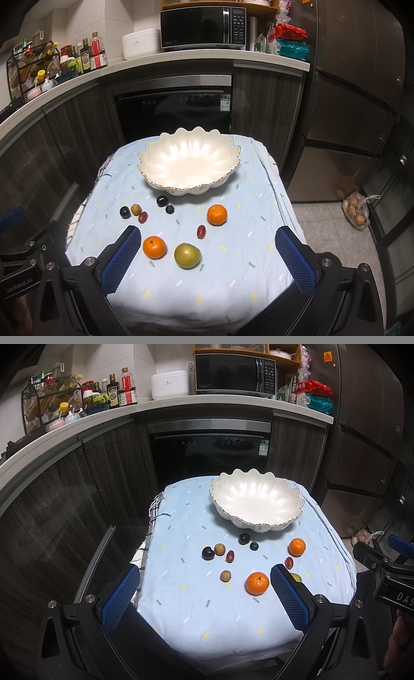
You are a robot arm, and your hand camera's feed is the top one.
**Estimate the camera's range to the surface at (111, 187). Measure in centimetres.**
It's roughly 42.7 centimeters from the lens.

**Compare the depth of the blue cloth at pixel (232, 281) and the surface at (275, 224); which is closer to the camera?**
The blue cloth at pixel (232, 281) is nearer the lens.

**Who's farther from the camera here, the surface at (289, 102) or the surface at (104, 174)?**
My answer is the surface at (289, 102).

